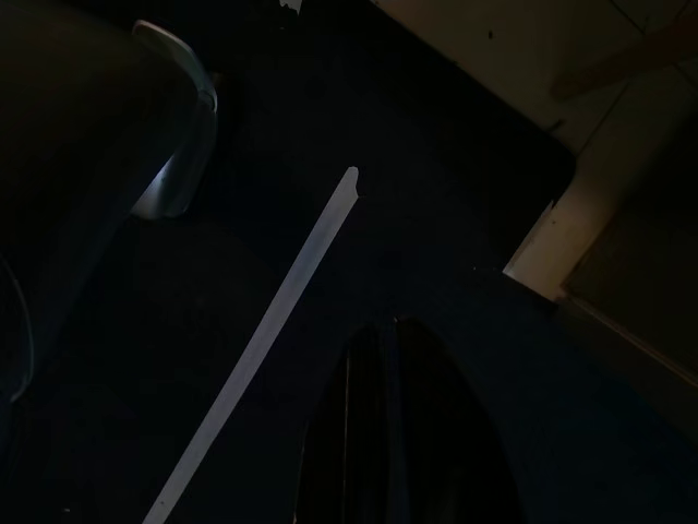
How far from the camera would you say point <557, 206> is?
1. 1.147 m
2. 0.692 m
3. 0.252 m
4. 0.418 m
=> 2
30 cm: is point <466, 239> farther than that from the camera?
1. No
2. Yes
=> 2
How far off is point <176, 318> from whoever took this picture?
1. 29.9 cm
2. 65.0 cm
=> 2
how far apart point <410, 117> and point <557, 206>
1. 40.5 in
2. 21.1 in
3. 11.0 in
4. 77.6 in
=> 3
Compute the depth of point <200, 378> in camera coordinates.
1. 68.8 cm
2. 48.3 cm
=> 1
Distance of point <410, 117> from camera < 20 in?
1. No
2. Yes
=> 1
